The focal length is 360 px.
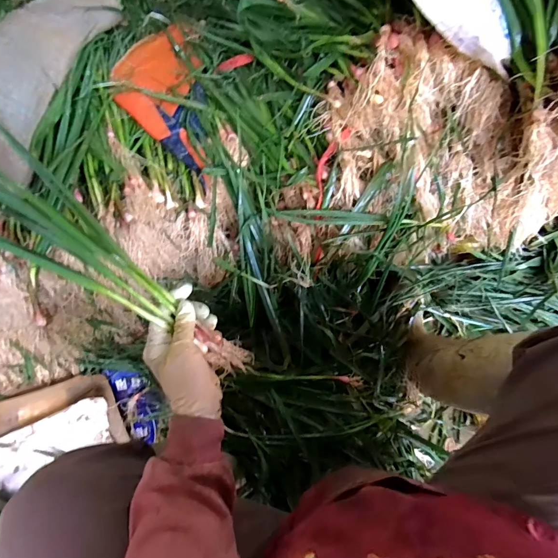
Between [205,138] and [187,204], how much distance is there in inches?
4.86

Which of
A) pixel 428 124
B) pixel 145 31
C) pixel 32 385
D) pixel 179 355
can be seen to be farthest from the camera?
pixel 32 385

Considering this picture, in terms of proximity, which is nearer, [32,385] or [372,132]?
[372,132]

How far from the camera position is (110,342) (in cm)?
74.9

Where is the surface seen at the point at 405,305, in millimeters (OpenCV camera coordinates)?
(244, 49, 704)

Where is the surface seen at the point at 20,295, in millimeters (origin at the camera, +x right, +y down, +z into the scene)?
(-361, 22, 505)

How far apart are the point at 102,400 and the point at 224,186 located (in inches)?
19.18

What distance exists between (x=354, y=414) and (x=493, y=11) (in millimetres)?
580

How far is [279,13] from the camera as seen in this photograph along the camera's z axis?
57.3 centimetres

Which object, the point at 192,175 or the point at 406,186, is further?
the point at 192,175

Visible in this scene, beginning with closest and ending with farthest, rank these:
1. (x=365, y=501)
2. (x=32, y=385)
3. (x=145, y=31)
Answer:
(x=365, y=501) < (x=145, y=31) < (x=32, y=385)

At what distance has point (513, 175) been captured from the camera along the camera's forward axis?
0.54 m

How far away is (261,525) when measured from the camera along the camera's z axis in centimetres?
42.3

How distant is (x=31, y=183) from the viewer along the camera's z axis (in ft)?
1.52

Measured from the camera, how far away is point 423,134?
513 mm

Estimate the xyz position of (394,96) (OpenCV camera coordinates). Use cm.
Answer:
(15.8, -25.1, 48.7)

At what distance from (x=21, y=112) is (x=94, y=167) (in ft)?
0.38

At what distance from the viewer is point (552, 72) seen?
0.44 metres

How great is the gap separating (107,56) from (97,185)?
29.3 cm

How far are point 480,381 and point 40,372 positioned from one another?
0.81 metres

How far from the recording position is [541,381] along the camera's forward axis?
45.5 centimetres

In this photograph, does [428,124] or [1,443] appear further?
[1,443]

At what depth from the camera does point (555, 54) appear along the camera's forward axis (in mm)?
436
